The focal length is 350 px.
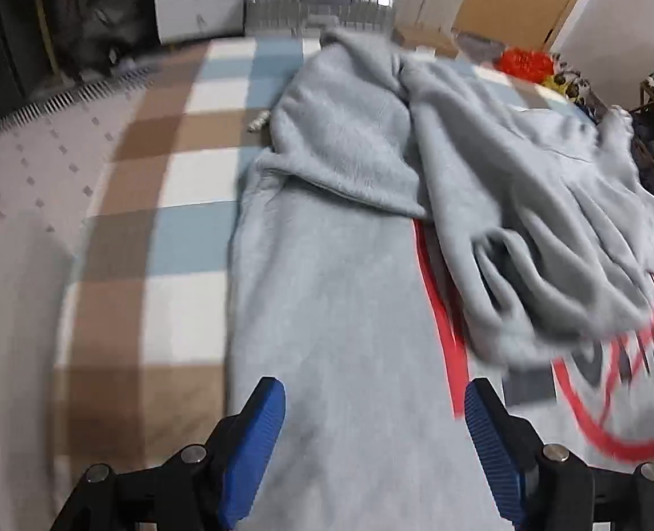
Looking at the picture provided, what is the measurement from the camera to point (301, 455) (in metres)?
0.152

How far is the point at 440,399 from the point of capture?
171 millimetres

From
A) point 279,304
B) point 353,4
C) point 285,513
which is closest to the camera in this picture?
point 285,513

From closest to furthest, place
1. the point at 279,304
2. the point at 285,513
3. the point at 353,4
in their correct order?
the point at 285,513
the point at 279,304
the point at 353,4

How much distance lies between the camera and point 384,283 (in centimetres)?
19.7

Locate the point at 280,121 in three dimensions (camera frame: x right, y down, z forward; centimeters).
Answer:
(-3.4, -10.1, 23.2)

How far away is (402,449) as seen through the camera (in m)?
0.158

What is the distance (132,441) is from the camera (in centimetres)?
14.7

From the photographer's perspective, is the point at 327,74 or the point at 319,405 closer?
the point at 319,405

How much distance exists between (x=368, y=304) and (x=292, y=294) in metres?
0.042

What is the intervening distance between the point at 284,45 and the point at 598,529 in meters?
0.502

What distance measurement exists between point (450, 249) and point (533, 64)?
155.7 cm

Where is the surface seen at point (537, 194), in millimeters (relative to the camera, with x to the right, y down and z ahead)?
(129, -48, 189)

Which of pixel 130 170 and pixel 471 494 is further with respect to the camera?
pixel 130 170

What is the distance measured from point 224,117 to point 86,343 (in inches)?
7.57

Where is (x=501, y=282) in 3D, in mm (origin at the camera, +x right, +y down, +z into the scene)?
(97, 8, 180)

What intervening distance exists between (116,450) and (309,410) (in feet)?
0.355

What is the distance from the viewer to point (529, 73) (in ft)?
3.889

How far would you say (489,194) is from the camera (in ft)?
0.692

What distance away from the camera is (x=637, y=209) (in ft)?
0.671

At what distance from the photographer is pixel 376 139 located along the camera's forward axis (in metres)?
0.227

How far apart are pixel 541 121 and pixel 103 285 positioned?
0.356 metres

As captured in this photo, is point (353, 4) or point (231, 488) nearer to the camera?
point (231, 488)
